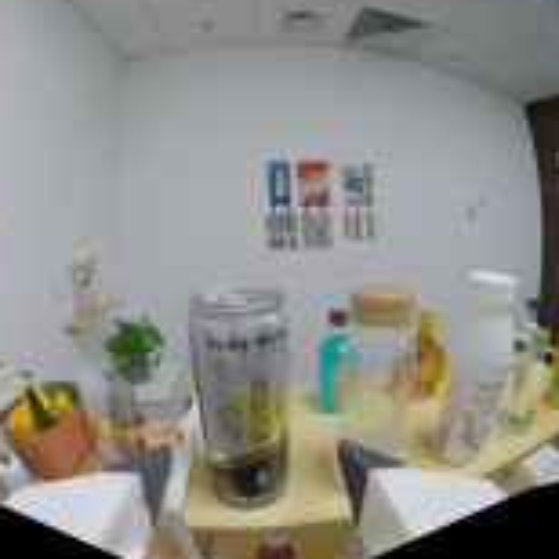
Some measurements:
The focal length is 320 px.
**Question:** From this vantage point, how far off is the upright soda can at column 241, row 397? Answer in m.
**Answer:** 0.151m, roughly.

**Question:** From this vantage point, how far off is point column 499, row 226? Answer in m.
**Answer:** 2.125m, roughly.

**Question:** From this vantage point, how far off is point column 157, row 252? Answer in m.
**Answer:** 1.928m, roughly.

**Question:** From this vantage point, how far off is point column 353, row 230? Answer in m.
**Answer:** 2.013m, roughly.

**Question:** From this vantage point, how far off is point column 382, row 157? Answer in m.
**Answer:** 1.956m, roughly.

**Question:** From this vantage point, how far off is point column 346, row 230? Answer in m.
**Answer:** 2.008m, roughly.

